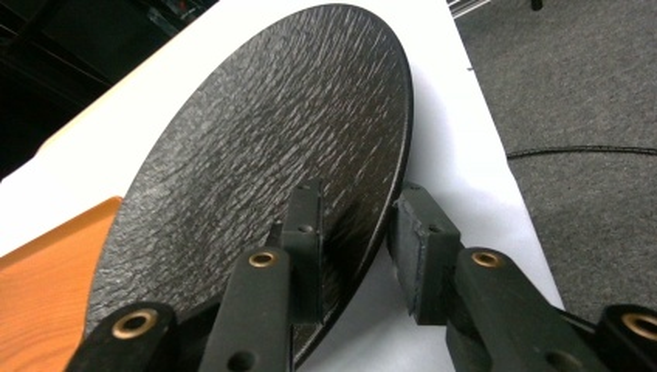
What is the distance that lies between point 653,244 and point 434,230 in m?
0.730

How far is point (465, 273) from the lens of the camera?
65 millimetres

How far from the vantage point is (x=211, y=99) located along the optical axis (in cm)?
22.8

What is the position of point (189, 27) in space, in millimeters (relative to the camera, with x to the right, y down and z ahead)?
(-167, -192, 405)

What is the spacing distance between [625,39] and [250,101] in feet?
3.084

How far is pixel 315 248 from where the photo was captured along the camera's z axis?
0.244ft

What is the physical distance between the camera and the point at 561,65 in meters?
0.808

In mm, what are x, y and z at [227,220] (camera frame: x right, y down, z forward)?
(-52, 18, 173)

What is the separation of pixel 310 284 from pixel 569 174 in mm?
794

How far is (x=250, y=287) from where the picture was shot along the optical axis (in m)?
0.062

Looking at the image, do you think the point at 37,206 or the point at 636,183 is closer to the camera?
the point at 37,206

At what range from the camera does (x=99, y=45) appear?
4.231 feet

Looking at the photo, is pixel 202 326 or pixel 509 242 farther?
pixel 509 242

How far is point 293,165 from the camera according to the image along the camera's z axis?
162mm

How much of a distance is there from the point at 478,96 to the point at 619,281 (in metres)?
0.651

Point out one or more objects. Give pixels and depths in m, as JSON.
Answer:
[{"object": "plate", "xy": [271, 140], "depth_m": 0.182}]

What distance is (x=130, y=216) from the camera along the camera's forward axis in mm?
215
